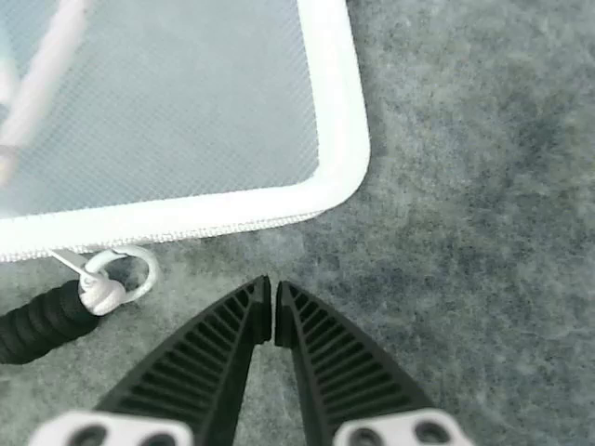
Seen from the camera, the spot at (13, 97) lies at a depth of 159 millimetres.
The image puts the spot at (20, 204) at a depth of 153 millimetres.
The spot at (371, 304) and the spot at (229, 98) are 99 millimetres apart.
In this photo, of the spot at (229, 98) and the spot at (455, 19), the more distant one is the spot at (455, 19).
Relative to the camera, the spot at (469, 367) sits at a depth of 167 millimetres.
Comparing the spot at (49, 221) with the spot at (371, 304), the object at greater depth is the spot at (371, 304).
